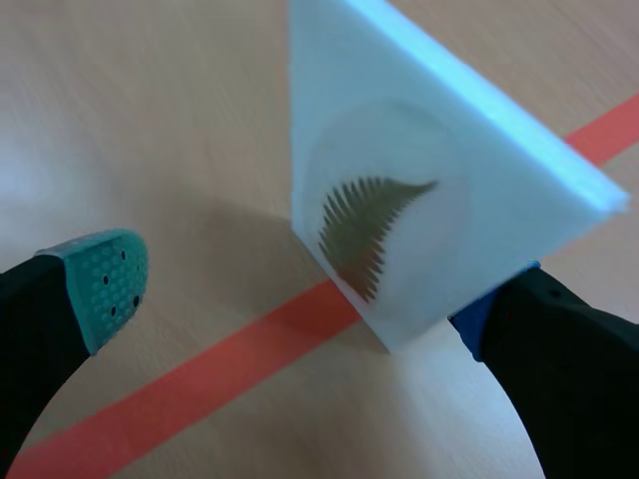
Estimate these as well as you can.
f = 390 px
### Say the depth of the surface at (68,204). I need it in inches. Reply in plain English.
It's about 6.6 in away.

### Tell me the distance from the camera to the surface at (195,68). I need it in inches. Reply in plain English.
The camera is 7.8 in from the surface at (195,68).

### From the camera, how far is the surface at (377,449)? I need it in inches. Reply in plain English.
Close to 5.5 in.

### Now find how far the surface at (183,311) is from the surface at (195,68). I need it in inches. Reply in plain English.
Straight line: 4.9 in.

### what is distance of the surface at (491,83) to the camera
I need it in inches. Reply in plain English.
Maybe 8.1 in.

